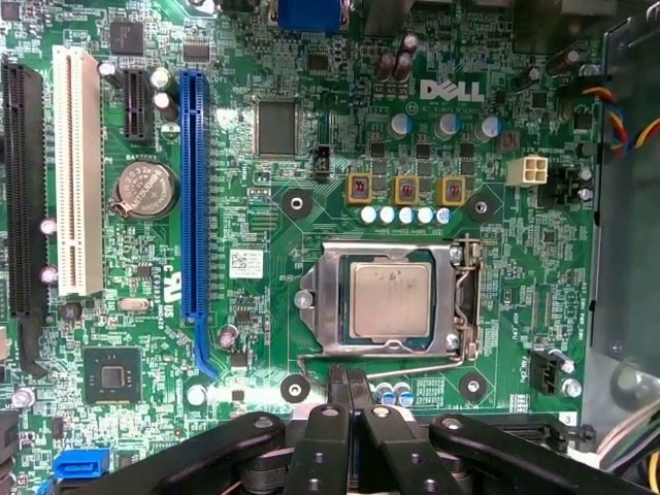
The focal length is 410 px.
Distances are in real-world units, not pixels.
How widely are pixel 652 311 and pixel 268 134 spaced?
0.163 m

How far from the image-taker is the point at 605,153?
17.9 cm

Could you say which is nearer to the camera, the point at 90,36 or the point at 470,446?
the point at 470,446

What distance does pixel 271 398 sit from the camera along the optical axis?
0.548ft

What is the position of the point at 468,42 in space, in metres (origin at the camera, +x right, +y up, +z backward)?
(0.057, 0.086, -0.163)

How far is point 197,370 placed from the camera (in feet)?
0.537

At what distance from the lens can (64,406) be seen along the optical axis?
0.527ft

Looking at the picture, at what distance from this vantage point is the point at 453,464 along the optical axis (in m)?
0.101

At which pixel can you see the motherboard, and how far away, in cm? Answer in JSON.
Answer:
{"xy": [259, 217], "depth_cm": 16.2}

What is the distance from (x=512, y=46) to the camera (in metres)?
0.164

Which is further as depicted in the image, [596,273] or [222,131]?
[596,273]

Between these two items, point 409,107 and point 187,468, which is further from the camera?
point 409,107

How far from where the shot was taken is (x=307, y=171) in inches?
6.39

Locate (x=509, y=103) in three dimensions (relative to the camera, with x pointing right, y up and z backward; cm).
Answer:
(7.5, 6.2, -16.6)

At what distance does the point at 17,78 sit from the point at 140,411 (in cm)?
13.1

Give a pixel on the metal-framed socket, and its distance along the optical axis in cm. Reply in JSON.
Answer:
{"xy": [315, 299], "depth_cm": 16.3}

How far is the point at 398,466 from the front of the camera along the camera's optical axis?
0.085 metres

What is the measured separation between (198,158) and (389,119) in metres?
0.075

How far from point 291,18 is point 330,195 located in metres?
0.068
